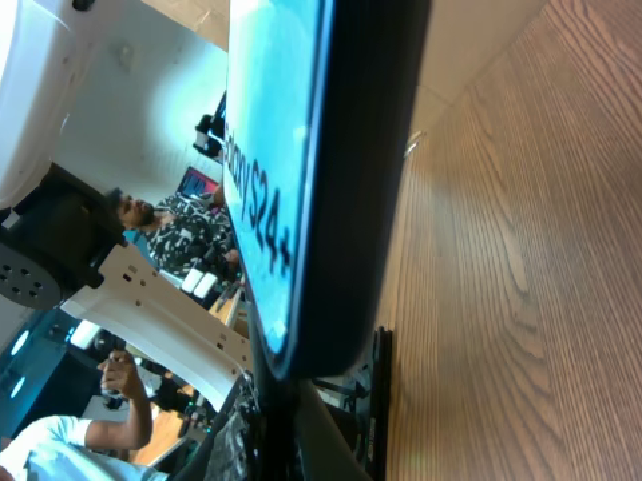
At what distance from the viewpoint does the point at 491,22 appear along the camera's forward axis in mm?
664

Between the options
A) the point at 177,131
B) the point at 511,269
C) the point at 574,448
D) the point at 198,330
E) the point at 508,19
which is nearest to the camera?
the point at 574,448

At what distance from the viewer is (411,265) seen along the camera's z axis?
60.0cm

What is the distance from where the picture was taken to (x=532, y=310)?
38.7 centimetres

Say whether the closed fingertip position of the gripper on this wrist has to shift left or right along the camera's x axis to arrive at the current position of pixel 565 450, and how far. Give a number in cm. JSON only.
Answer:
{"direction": "right", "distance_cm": 17.1}

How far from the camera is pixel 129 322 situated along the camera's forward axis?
357mm

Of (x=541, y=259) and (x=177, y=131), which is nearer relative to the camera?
(x=541, y=259)

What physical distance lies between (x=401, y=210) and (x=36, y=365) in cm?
407.3

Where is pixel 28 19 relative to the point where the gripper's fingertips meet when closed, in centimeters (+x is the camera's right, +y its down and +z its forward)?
(-14.2, -14.8, 11.5)

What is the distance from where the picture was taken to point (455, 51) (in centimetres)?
68.9

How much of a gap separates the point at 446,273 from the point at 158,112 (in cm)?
320.4

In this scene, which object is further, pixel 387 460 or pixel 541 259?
pixel 387 460

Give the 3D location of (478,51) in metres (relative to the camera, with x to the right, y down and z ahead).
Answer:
(0.242, -0.294, 0.690)

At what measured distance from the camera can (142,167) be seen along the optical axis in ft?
11.388

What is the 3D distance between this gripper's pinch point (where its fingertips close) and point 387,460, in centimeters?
40.5

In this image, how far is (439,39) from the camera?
67.8 centimetres

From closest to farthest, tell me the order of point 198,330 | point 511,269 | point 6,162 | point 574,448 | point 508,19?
point 6,162 → point 574,448 → point 198,330 → point 511,269 → point 508,19

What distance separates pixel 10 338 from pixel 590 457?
14.344 ft

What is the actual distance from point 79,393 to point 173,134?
2392mm

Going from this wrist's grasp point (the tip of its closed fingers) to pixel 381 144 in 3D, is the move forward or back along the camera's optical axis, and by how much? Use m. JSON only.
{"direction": "back", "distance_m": 0.051}

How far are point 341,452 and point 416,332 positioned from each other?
0.469 meters

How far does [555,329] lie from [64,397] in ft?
13.812

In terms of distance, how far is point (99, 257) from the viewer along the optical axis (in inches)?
13.14

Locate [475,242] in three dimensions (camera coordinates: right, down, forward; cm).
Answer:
(17.3, 0.2, 50.3)

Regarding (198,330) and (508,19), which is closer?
(198,330)

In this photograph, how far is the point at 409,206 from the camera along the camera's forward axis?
2.283 ft

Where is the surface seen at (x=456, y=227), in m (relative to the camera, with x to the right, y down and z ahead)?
(0.167, -0.016, 0.552)
